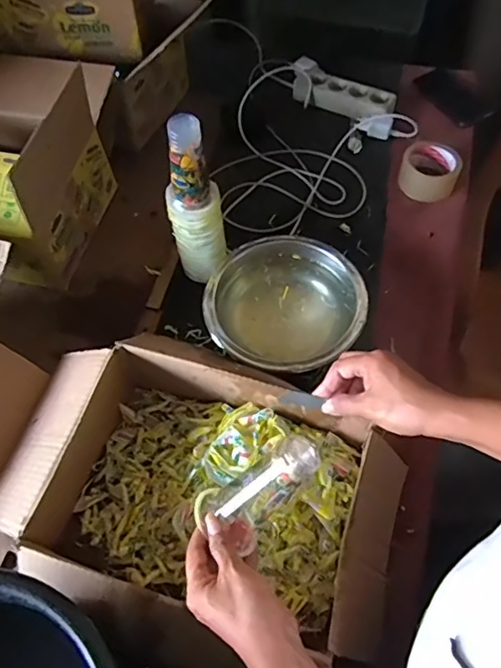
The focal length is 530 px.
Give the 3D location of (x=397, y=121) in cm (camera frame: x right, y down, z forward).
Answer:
(26.7, -38.7, 95.7)

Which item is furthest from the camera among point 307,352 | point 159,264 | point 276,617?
point 159,264

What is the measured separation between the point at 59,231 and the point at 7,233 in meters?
0.08

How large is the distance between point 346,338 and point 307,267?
0.15 meters

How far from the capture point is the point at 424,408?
457 millimetres

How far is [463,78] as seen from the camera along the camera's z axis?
1086 mm

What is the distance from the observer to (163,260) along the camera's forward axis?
0.85m

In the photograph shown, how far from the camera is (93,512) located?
0.65 metres

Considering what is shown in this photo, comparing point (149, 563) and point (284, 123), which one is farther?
point (284, 123)

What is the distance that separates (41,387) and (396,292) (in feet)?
1.75

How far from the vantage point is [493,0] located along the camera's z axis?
1303mm

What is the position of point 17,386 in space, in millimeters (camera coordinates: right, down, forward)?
(-297, 67, 670)

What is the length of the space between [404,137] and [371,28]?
0.46 meters

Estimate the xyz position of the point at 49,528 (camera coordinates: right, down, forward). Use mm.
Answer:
(-242, 235, 633)

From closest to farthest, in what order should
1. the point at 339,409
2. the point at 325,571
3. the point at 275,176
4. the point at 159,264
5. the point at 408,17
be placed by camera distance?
the point at 339,409 → the point at 325,571 → the point at 159,264 → the point at 275,176 → the point at 408,17

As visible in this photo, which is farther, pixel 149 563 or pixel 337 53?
pixel 337 53

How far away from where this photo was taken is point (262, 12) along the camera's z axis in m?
1.21

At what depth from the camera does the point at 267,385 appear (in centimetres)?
62.4

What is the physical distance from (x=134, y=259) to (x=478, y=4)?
1.12 meters

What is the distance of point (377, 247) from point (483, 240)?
561 mm

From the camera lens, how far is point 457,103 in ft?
3.46

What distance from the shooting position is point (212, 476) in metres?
0.63

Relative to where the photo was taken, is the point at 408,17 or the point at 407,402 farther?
the point at 408,17
